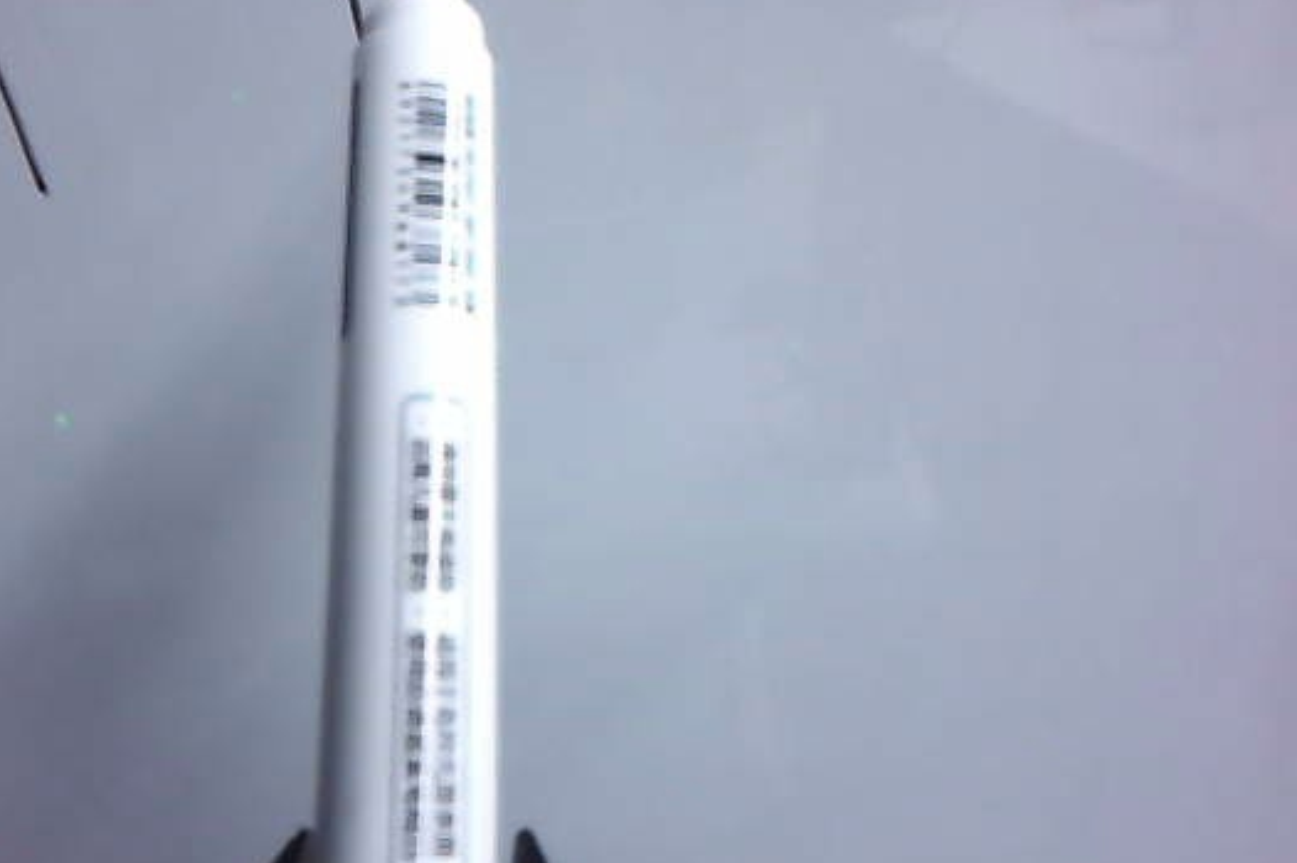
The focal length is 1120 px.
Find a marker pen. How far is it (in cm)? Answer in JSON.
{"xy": [405, 790], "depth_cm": 8.4}
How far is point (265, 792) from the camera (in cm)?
29.9
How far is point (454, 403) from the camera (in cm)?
9.6
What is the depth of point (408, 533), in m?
0.091
